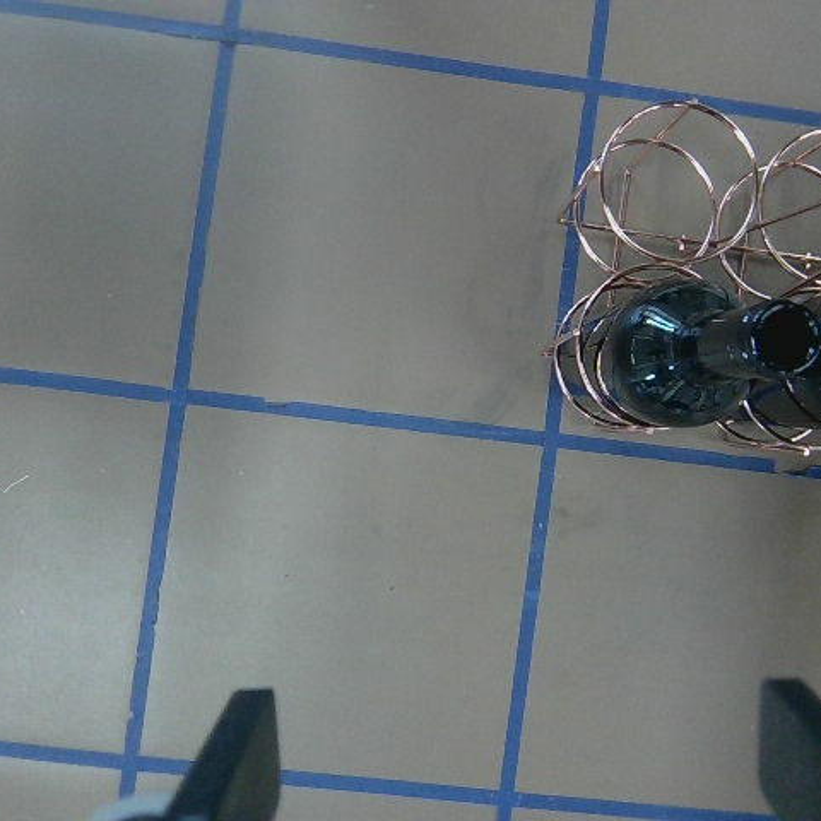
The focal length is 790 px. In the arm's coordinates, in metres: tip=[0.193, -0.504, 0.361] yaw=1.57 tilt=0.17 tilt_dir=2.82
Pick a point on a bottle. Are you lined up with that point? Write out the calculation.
Bottle: at (683, 349)
Going straight down, the gripper lands at: (446, 535)
Gap right in the picture ≈ 0.099 m
Gap up in the picture ≈ 0.096 m
Picture right, in the arm's axes = (cos(yaw), sin(yaw)) = (cos(1.57), sin(1.57)) = (0.001, 1.000)
Picture up, in the arm's axes = (-sin(yaw), cos(yaw)) = (-1.000, 0.001)
Move = gap right · picture right + gap up · picture up = 0.099 · (0.001, 1.000) + 0.096 · (-1.000, 0.001) = (-0.096, 0.099) m
New position = tip + move = (0.193, -0.504) + (-0.096, 0.099) = (0.097, -0.405) m
Distance to move = √((-0.096)² + 0.099²) = 0.138 m
Lined up (within 0.02 m)? 0.138 ≥ 0.02, so no
